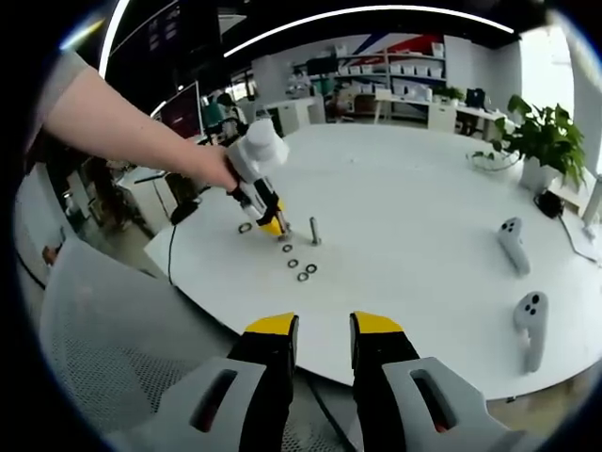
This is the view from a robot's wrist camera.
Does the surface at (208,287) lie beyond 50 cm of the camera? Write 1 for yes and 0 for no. 0
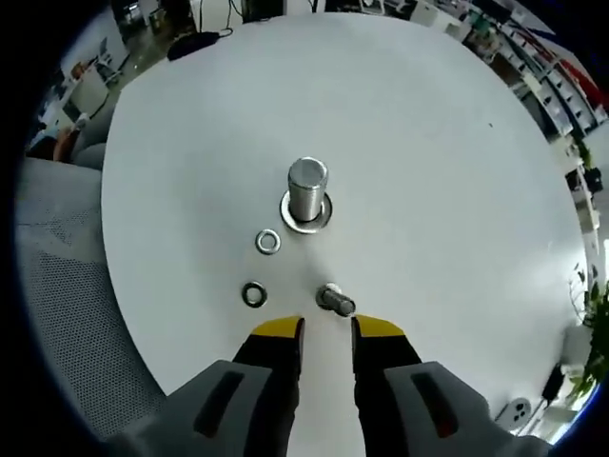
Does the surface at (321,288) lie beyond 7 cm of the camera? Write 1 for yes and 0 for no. 1
